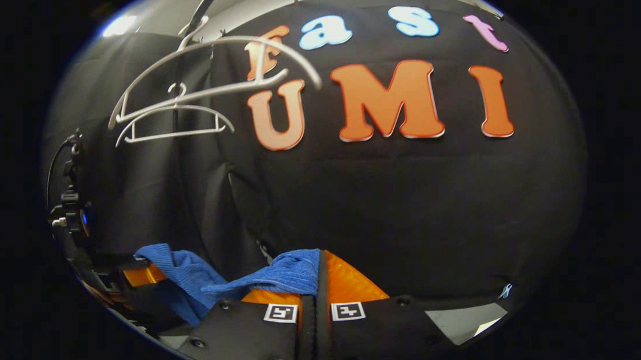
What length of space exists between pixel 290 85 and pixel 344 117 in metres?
0.302

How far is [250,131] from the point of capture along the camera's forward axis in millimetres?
844

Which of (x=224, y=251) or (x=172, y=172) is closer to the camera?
(x=172, y=172)

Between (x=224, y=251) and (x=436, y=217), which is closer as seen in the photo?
(x=436, y=217)

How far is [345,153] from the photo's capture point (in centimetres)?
68.0

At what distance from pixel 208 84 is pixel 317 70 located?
64.0 centimetres

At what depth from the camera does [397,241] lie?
0.662 meters

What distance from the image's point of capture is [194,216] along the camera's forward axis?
2.532ft

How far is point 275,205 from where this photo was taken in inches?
34.64

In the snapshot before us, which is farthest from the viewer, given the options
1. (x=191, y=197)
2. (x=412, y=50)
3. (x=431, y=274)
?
(x=191, y=197)

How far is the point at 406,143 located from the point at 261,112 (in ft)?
2.136

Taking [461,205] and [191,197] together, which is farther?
[191,197]

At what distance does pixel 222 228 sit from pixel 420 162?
3.242 ft

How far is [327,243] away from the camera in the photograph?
801 millimetres

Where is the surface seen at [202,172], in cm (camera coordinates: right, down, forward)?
(-61.7, -3.8, 82.5)

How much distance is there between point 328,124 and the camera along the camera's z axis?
67.9 cm

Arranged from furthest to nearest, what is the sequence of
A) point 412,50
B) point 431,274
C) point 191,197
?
point 191,197, point 431,274, point 412,50

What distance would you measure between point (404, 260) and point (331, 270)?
2.389 ft

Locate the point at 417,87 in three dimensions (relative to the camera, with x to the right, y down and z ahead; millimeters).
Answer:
(349, -363, 506)

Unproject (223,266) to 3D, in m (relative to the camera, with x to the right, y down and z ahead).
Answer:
(-0.539, 0.565, 0.837)

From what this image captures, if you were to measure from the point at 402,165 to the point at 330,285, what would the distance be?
1.951ft

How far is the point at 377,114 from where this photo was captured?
0.596m

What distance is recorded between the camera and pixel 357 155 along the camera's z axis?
2.169 ft
